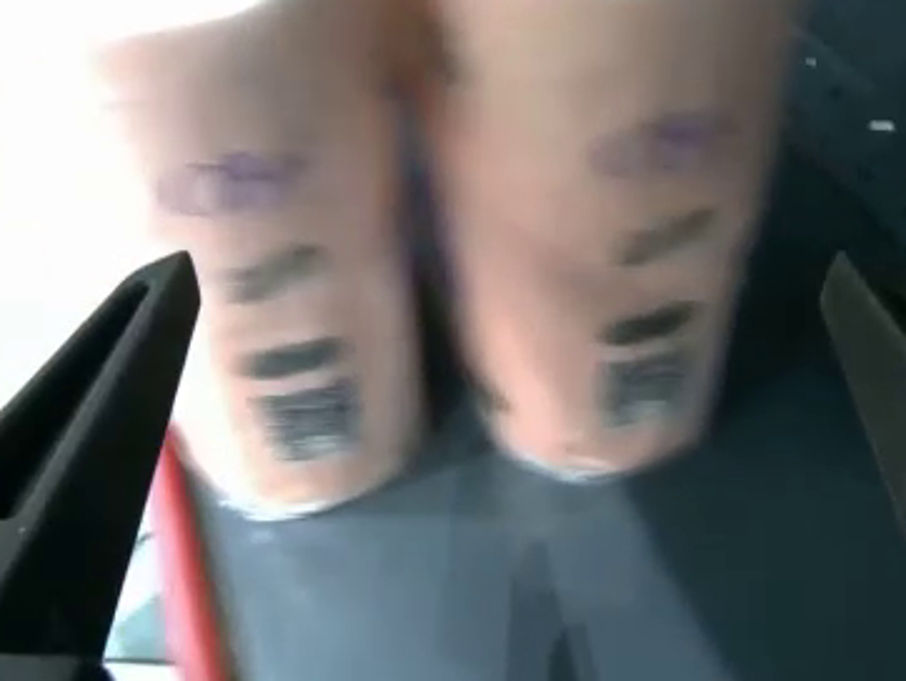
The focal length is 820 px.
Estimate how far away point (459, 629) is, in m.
0.252
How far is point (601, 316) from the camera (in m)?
0.216
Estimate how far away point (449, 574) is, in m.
0.263
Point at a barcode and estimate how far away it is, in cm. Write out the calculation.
Position in the image: (309, 414)
Edges: (272, 433), (357, 413)
Size in the image = sqrt((357 - 272)^2 + (433 - 413)^2) = 87 px
Physical size ≈ 2.5 cm
Depth = focal length * physical size / size in the image = 820 * 2.5 / 87 = 23.6 cm
